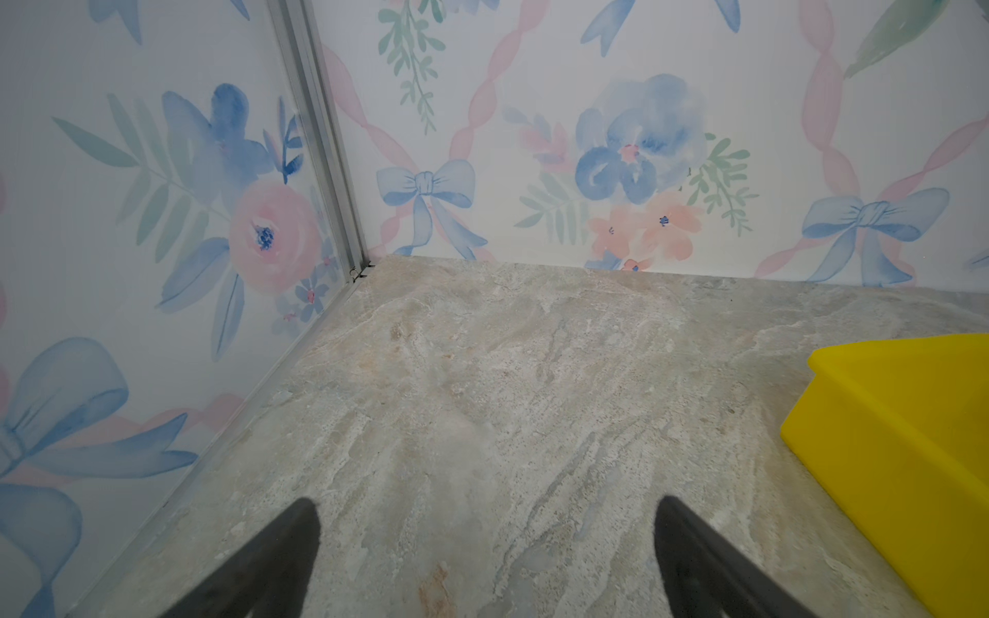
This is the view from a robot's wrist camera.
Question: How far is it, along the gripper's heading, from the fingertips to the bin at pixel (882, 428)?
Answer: about 8.8 cm

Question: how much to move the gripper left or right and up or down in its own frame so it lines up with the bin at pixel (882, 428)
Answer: 23.1 cm to the right, then 5.8 cm down

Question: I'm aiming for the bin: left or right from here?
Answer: right

